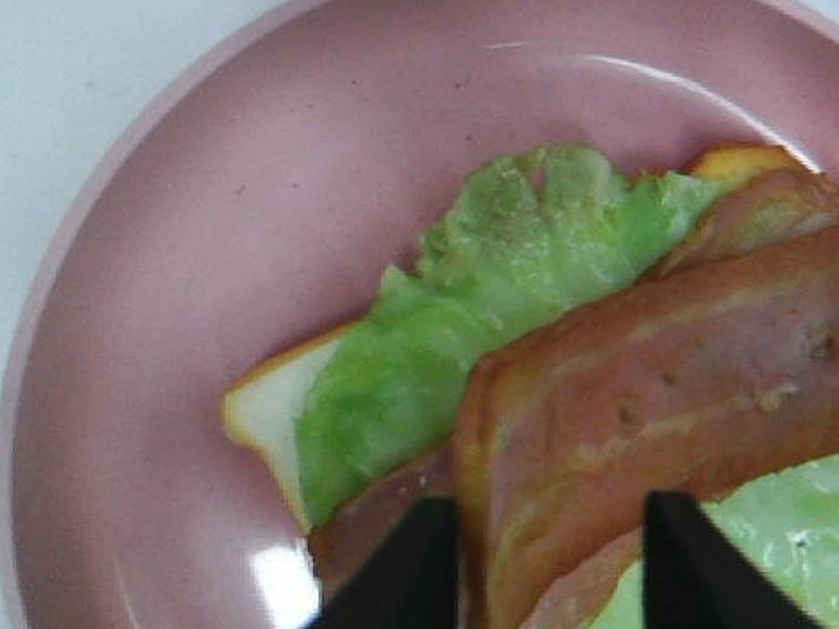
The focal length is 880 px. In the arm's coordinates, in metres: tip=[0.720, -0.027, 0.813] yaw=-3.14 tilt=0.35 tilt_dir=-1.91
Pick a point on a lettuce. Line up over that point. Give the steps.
Lettuce: pixel (500, 279)
Where the gripper would land: (527, 519)
Error right in the picture: about -0.003 m
Error up in the picture: about 0.039 m
Picture right, in the arm's axes = (cos(yaw), sin(yaw)) = (cos(-3.14), sin(-3.14)) = (-1.000, -0.002)
Picture up, in the arm's axes = (-sin(yaw), cos(yaw)) = (0.002, -1.000)
Move = error right * picture right + error up * picture up = -0.003 * (-1.000, -0.002) + 0.039 * (0.002, -1.000) = (0.003, -0.039) m
Goal = tip + move = (0.720, -0.027) + (0.003, -0.039) = (0.723, -0.066) m
Distance to move = sqrt(0.003^2 + (-0.039)^2) = 0.039 m
Already lined up (within 0.02 m)? 0.039 >= 0.02, so no
